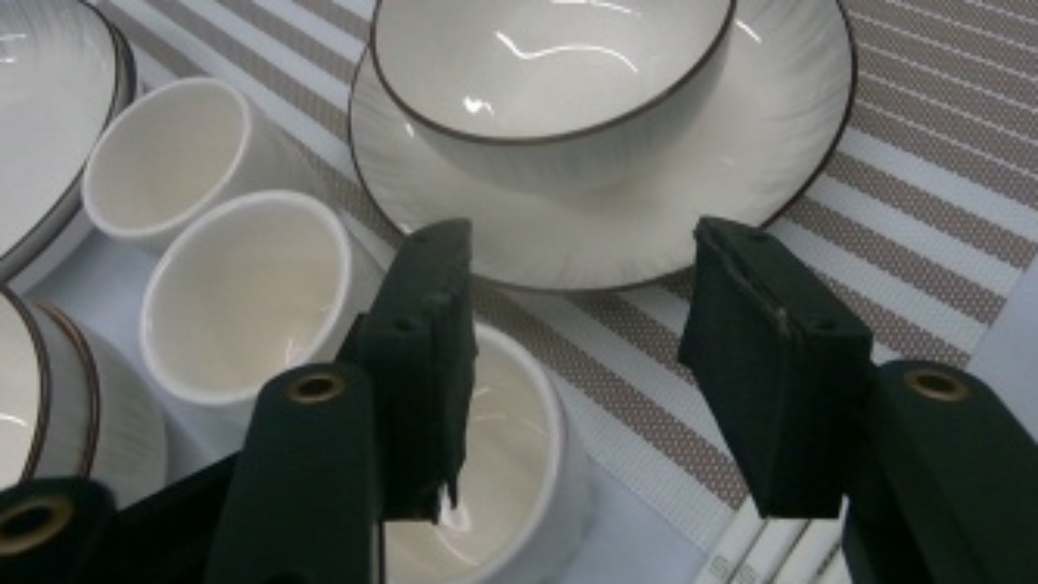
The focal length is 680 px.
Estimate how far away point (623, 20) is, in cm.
25.2
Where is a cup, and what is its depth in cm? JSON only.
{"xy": [194, 150], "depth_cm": 24.5}
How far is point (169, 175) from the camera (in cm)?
24.5
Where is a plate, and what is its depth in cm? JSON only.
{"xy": [598, 240], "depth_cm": 23.8}
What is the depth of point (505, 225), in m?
0.245
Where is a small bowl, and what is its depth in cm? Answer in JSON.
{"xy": [492, 526], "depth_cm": 20.3}
